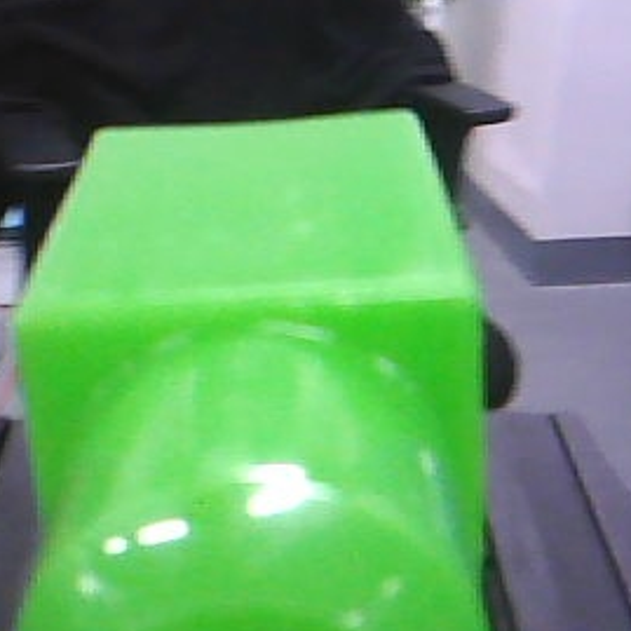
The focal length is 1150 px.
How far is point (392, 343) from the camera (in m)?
0.087
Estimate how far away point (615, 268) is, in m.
2.435
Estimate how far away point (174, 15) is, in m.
1.492
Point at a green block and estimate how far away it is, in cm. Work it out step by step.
Location: (247, 324)
Opposite edges: (34, 444), (482, 444)
Apparent span = 482 - 34 = 448 px
Actual span: about 3.4 cm
Depth = focal length * actual span / apparent span = 1150 * 3.4 / 448 = 8.7 cm
